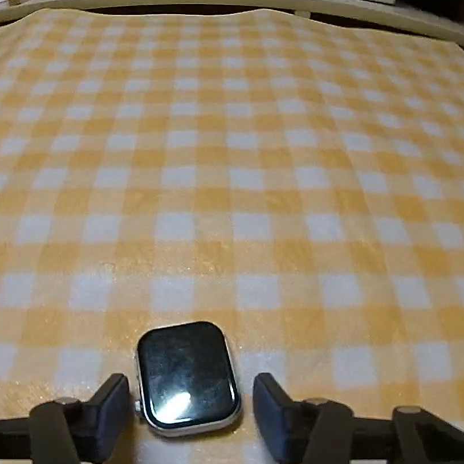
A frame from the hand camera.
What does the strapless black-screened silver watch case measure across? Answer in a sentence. For the strapless black-screened silver watch case, the width is 1.4 in.
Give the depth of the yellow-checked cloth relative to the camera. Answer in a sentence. Relative to the camera, the yellow-checked cloth sits at a depth of 9.4 in.
